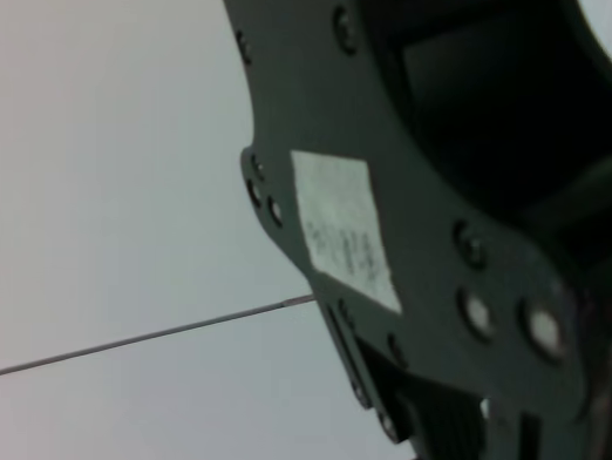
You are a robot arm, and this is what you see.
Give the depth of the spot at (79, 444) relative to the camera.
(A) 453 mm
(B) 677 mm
(A)
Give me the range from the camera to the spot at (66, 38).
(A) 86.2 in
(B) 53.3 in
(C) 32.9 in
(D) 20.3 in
(D)
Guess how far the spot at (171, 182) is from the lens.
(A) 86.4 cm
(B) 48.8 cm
(B)
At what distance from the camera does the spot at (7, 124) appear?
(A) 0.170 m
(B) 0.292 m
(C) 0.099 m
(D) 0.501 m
(D)
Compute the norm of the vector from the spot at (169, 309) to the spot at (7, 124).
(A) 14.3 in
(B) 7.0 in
(B)
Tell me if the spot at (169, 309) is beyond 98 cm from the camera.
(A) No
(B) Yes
(A)
